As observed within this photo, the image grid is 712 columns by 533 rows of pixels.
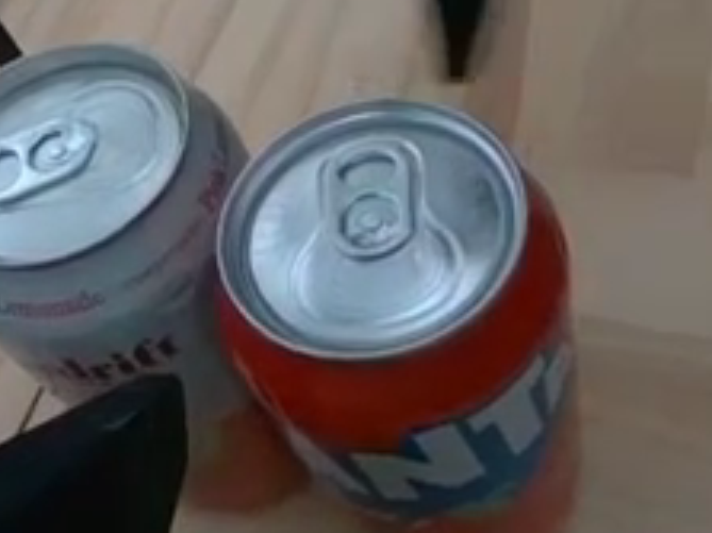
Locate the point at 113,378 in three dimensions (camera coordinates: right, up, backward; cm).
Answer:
(-4.8, -2.2, -21.4)

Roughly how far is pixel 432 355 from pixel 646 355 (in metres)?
0.137

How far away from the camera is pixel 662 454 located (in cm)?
27.0

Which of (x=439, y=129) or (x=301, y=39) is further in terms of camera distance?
(x=301, y=39)

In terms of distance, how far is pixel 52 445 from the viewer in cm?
8.8

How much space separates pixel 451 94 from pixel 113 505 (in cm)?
33.3

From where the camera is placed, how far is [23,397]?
0.374 metres

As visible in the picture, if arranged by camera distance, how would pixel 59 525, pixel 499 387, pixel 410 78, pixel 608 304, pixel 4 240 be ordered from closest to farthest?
pixel 59 525 < pixel 499 387 < pixel 4 240 < pixel 608 304 < pixel 410 78

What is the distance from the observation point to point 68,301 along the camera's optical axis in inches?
7.74

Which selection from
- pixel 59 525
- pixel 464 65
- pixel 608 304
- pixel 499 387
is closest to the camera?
pixel 59 525

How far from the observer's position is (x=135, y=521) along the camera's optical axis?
9.6 centimetres

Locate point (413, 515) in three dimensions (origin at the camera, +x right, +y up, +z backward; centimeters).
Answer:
(1.2, -5.0, -20.8)

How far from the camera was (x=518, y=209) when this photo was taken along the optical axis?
0.569 feet

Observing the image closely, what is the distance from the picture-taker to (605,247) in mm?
355

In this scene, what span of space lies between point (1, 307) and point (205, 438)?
6.4 centimetres

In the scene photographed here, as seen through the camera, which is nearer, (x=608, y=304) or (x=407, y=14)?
(x=608, y=304)

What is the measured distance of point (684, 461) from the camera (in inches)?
10.52

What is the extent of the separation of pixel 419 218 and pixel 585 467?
0.407ft

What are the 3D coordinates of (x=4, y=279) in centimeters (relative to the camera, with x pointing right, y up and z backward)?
(-6.4, -0.2, -19.6)

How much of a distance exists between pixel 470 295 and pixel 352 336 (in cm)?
2.0

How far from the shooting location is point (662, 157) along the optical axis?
1.210ft

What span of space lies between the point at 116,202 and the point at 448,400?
7.2cm

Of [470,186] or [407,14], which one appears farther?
[407,14]
